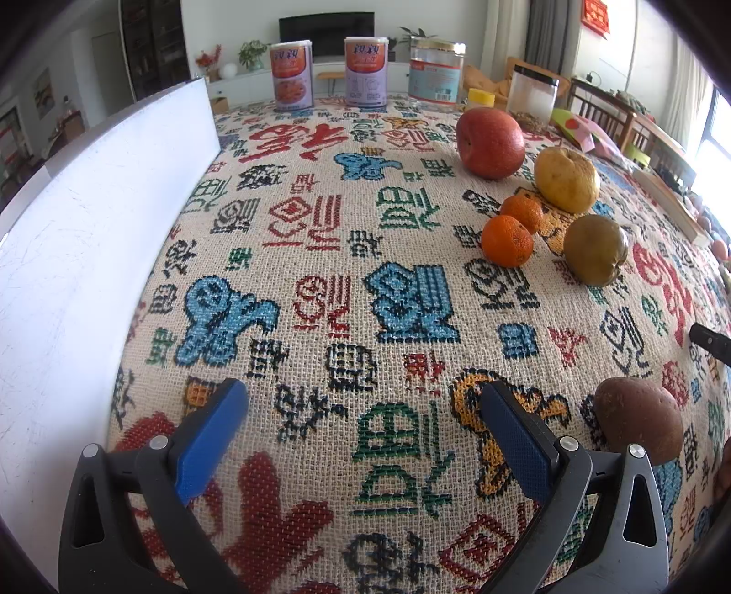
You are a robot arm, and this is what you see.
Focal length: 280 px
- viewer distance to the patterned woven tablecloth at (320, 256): 16.1 cm
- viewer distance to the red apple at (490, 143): 18.5 cm
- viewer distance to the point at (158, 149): 14.9 cm
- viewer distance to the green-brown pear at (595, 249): 12.7 cm
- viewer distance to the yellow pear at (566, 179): 17.5 cm
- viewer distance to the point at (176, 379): 11.3 cm
